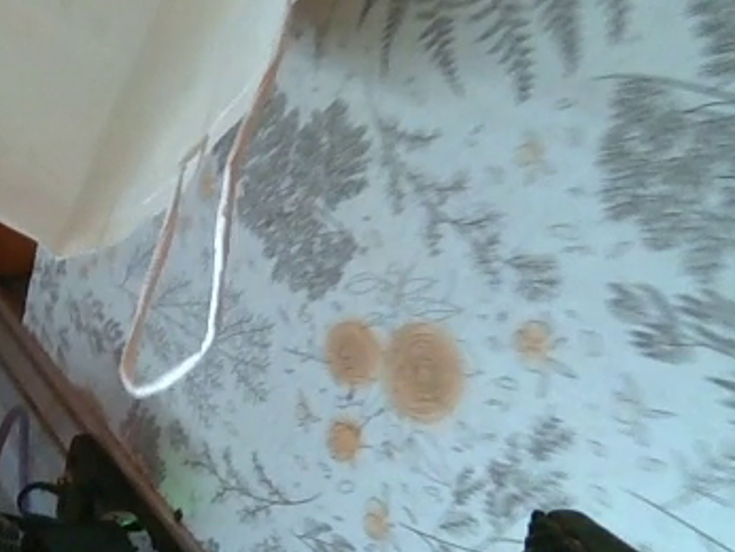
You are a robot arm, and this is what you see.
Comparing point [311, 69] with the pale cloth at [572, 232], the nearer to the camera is the pale cloth at [572, 232].
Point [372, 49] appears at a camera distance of 14.1 inches.
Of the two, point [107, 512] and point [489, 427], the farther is point [107, 512].
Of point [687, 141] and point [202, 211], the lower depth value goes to point [687, 141].
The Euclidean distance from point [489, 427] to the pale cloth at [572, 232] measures 3.0 inches.
